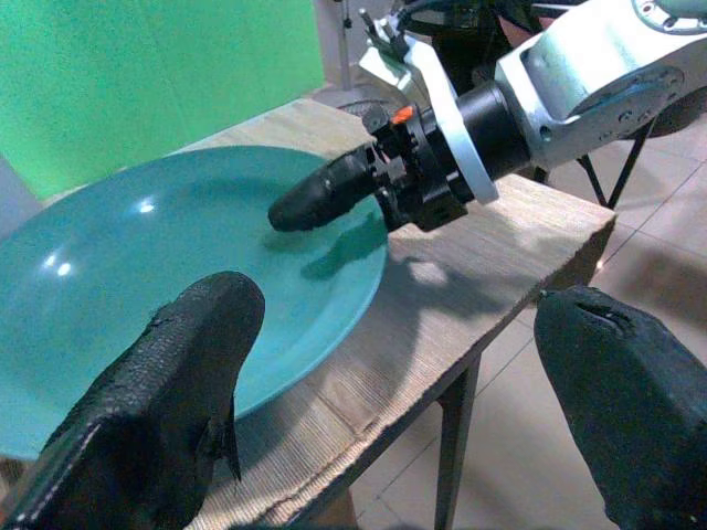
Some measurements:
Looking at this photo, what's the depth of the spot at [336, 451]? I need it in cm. 19.9
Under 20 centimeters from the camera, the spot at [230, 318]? yes
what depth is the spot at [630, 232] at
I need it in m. 1.200
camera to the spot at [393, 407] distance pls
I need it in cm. 21.1
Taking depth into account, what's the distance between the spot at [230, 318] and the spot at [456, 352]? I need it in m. 0.166
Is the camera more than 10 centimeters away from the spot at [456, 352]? yes
